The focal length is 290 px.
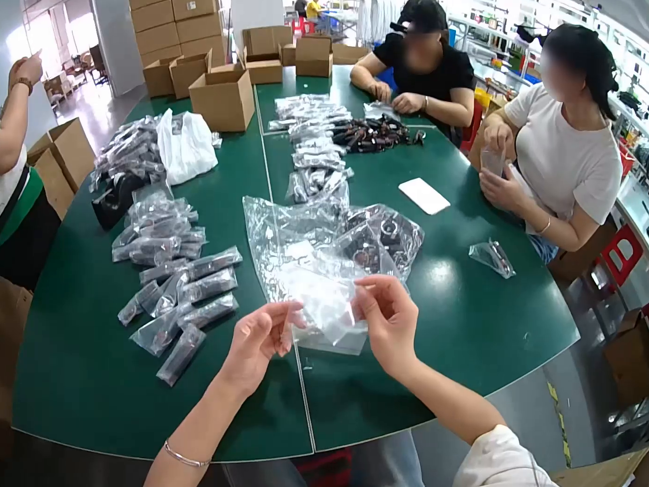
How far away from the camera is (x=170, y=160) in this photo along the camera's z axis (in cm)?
60.9

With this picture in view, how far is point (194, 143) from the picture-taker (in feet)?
2.089

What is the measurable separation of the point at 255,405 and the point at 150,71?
137.5 cm

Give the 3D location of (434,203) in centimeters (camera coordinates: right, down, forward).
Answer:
(25.4, -9.2, 62.1)

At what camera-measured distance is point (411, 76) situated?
1049mm

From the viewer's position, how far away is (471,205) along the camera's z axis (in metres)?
0.637

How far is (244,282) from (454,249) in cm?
40.9

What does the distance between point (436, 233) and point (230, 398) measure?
0.488 meters

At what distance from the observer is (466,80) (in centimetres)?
91.2

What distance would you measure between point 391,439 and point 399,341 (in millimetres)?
281

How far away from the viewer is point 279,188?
24.87 inches

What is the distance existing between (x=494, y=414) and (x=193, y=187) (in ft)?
2.520

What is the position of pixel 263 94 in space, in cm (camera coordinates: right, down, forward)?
(-23.2, -61.0, 103.5)

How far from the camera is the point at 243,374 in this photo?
30.0 cm

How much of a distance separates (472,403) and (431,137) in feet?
2.501

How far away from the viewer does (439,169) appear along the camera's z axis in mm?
718

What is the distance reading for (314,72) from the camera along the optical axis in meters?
1.170

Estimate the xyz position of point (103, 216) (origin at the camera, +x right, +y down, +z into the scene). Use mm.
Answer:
(-491, -67, 500)
